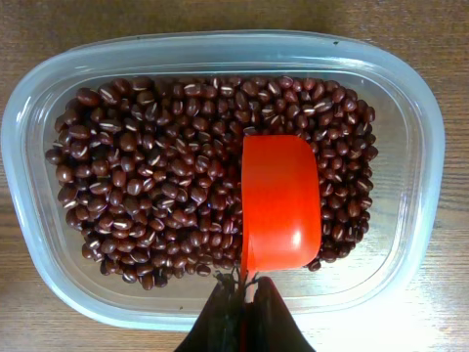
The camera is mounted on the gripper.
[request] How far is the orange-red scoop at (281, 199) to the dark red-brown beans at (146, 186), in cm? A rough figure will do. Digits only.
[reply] 6
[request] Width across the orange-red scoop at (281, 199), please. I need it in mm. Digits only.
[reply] 29
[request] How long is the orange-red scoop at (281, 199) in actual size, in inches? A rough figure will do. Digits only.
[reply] 2
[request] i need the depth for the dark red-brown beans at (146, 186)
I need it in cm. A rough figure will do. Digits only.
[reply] 13
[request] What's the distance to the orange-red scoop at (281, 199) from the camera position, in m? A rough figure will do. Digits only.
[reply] 0.11
